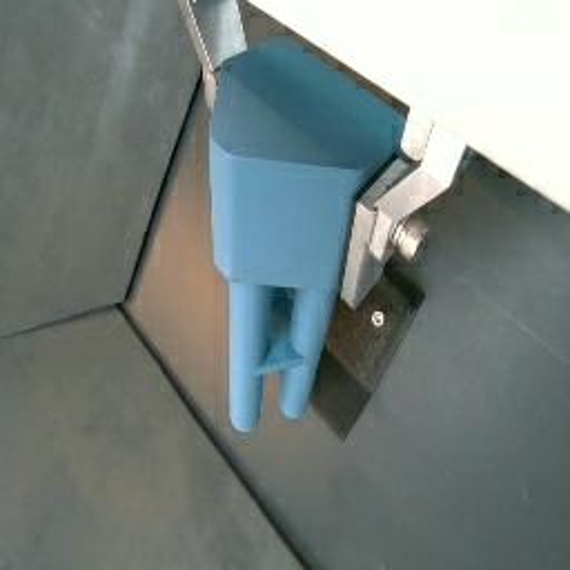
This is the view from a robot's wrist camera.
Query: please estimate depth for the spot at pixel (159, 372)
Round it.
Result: About 16 in
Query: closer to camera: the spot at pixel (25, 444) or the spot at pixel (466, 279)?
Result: The spot at pixel (466, 279)
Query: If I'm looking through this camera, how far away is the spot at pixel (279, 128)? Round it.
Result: About 5 in
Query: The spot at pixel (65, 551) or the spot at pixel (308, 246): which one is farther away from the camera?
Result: The spot at pixel (65, 551)
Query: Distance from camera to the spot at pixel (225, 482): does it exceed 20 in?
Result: No
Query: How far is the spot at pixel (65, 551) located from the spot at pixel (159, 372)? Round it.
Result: About 6 in
